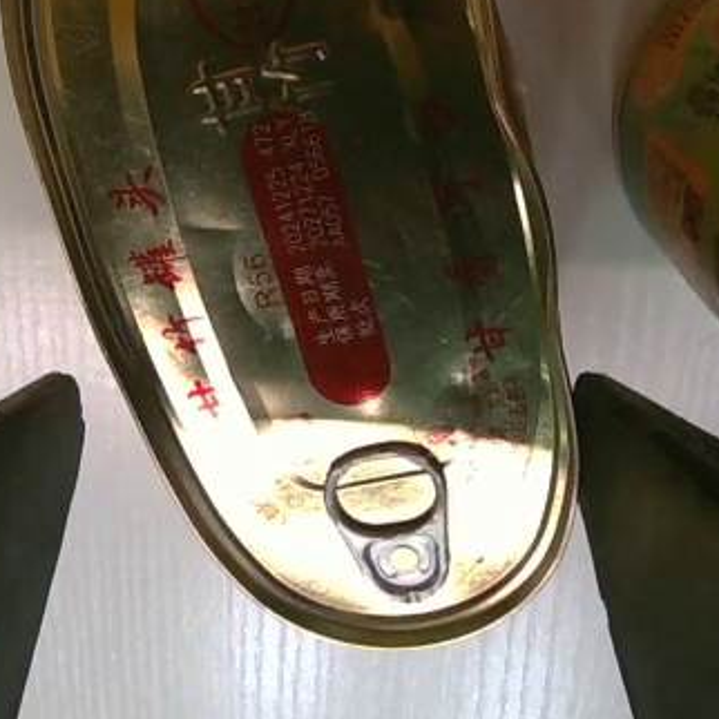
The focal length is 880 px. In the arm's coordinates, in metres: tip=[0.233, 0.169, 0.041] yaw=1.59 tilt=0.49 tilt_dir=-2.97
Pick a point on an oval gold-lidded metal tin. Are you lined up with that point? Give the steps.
Oval gold-lidded metal tin: pixel (264, 90)
Going straight down, the gripper lands at: (322, 390)
Gap right in the image ≈ -0.008 m
Gap up in the image ≈ 0.051 m
Image right, in the arm's axes = (cos(yaw), sin(yaw)) = (cos(1.59), sin(1.59)) = (-0.019, 1.000)
Image up, in the arm's axes = (-sin(yaw), cos(yaw)) = (-1.000, -0.019)
Move = gap right · image right + gap up · image up = -0.008 · (-0.019, 1.000) + 0.051 · (-1.000, -0.019) = (-0.051, -0.009) m
Target = tip + move = (0.233, 0.169) + (-0.051, -0.009) = (0.182, 0.160) m
Distance to move = √((-0.051)² + (-0.009)²) = 0.052 m
Lined up (within 0.02 m)? 0.052 ≥ 0.02, so no
